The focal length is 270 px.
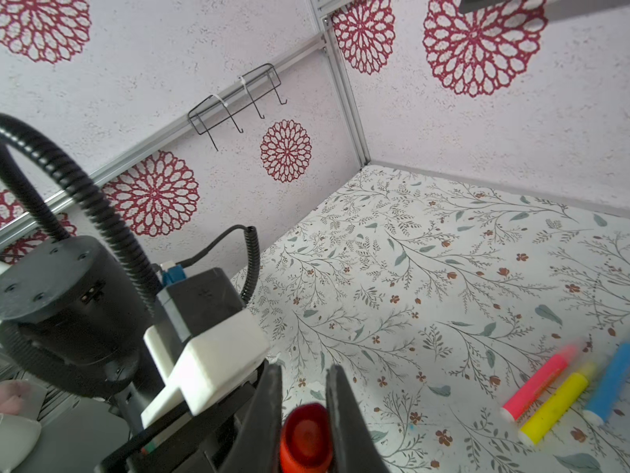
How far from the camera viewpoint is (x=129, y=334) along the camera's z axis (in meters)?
0.173

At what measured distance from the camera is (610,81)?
1.272 ft

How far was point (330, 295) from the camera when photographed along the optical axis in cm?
55.2

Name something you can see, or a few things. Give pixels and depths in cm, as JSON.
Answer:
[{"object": "floral mat", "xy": [420, 263], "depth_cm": 52.0}]

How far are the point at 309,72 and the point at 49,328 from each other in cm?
78.0

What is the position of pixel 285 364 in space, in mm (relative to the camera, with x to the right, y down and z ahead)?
(-54, 216, 481)

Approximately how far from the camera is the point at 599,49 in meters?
0.377

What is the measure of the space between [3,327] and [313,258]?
549mm

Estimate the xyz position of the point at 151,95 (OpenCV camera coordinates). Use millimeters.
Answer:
(-365, -295, 568)

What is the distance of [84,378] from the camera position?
0.519 ft

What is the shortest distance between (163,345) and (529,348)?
1.423ft

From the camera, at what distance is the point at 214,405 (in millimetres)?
153

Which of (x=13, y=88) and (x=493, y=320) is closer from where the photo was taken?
(x=493, y=320)

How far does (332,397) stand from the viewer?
70 mm

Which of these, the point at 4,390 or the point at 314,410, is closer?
the point at 314,410

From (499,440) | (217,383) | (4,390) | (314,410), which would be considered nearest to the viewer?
(314,410)

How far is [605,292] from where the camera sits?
37.0 centimetres

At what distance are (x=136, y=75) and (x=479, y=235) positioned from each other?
764 millimetres
